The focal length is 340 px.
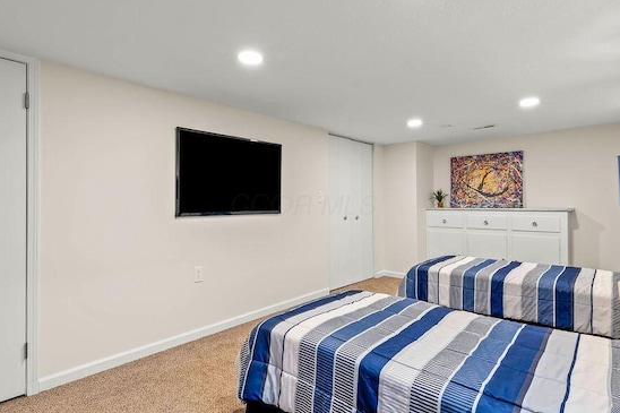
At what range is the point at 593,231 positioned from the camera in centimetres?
411

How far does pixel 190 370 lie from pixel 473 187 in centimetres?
439

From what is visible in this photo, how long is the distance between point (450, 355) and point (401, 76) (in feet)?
6.29

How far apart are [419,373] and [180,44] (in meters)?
2.10

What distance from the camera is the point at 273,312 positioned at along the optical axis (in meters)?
3.67

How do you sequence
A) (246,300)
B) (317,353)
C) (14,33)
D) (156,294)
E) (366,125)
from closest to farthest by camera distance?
(317,353) → (14,33) → (156,294) → (246,300) → (366,125)

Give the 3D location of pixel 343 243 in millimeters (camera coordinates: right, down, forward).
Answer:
(464, 521, 4778)

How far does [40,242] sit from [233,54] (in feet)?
5.68

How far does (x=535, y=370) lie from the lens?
1312 millimetres

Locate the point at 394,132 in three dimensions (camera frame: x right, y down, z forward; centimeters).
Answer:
(110, -96, 447)

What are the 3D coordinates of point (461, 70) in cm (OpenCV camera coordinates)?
(107, -96, 242)

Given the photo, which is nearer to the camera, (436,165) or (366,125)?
(366,125)

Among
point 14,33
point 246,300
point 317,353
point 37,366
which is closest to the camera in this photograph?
point 317,353

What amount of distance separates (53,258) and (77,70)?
129 cm

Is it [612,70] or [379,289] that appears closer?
[612,70]

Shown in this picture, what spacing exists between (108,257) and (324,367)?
185cm

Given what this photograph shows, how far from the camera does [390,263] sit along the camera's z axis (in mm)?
5408

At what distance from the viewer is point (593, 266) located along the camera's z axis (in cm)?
410

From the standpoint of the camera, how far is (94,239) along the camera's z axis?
2388 mm

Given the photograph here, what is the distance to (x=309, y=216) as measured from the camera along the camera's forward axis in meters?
4.10

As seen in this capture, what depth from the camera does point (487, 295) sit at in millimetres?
2896

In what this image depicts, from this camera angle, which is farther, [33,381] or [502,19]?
[33,381]

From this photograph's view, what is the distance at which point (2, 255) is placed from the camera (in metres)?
2.03
